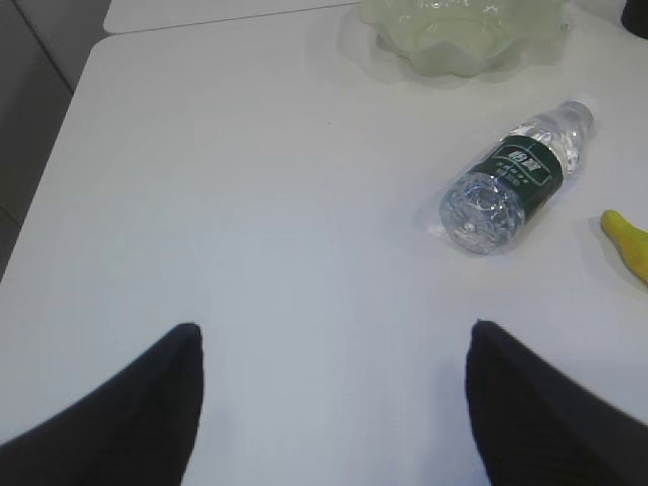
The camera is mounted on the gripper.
How far must the jaws travel forward to reach the level of the bottle located at column 489, row 205?
[1] 43 inches
[2] 5 inches
[3] 10 inches
[4] 20 inches

[3] 10 inches

Work out how far left or right the bottle located at column 489, row 205 is from the claw.
[1] left: 5 inches
[2] right: 5 inches

[2] right: 5 inches

What is the depth gap between the gripper fingertips and the yellow banana located at column 631, row 240, along the approach direction only?
[1] 6 inches
[2] 16 inches
[3] 3 inches
[4] 10 inches

[4] 10 inches

Is the yellow banana located at column 631, row 240 further left than the gripper is?
[1] Yes
[2] No

[2] No

